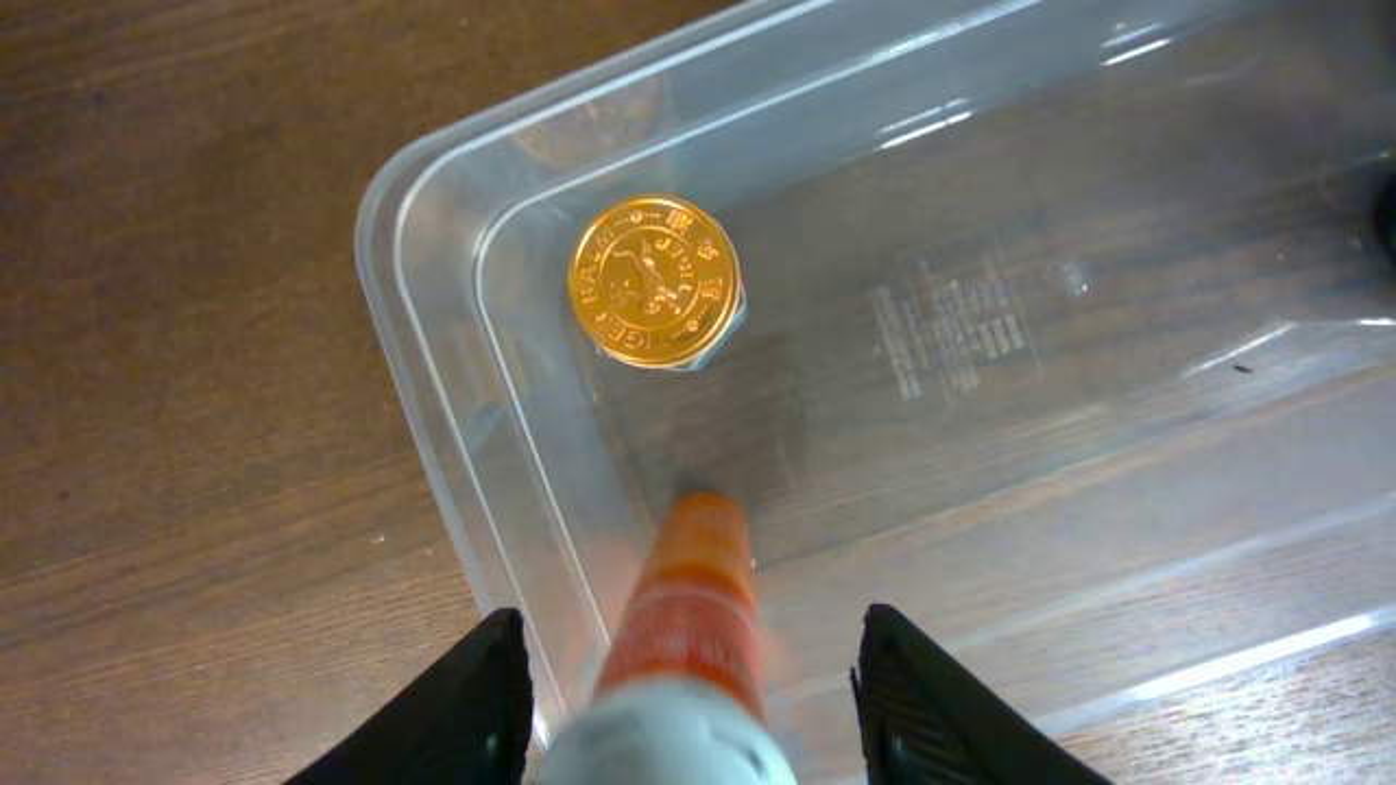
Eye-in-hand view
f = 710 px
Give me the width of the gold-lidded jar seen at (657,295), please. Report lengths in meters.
0.039 meters

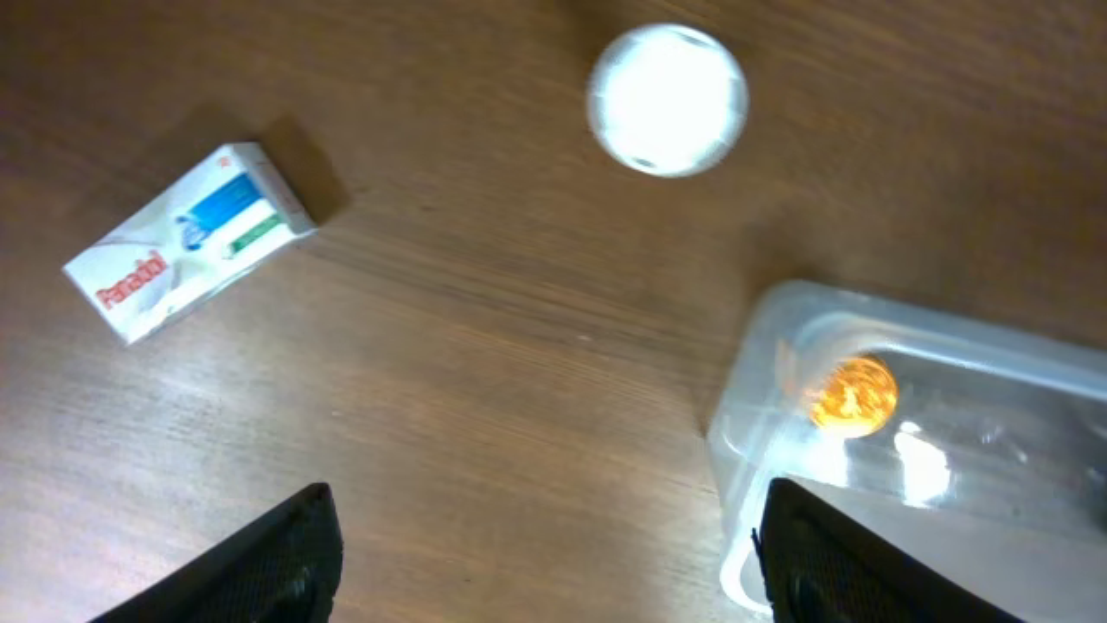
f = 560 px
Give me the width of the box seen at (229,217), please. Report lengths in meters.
0.051 meters

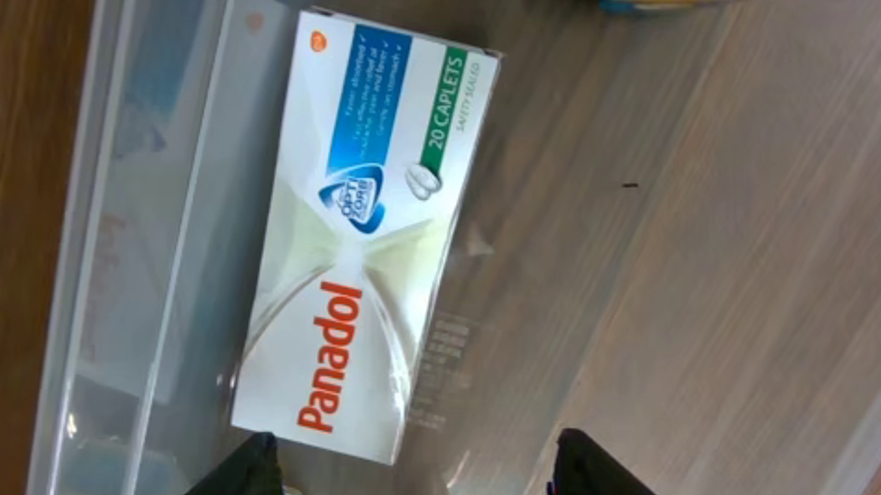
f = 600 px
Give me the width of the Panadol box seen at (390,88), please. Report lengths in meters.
0.048 meters

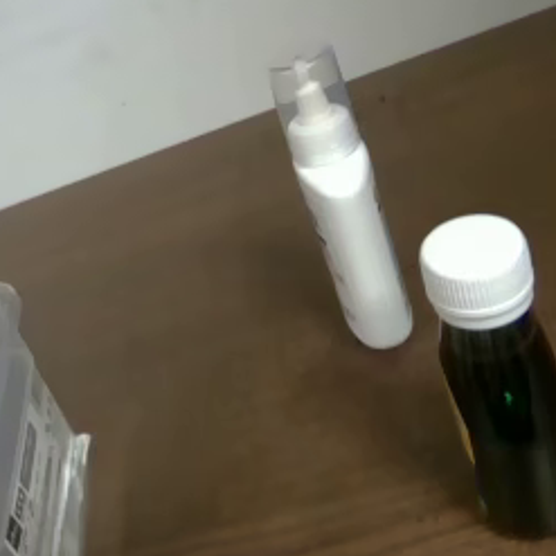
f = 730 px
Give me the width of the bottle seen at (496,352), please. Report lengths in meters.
0.031 meters

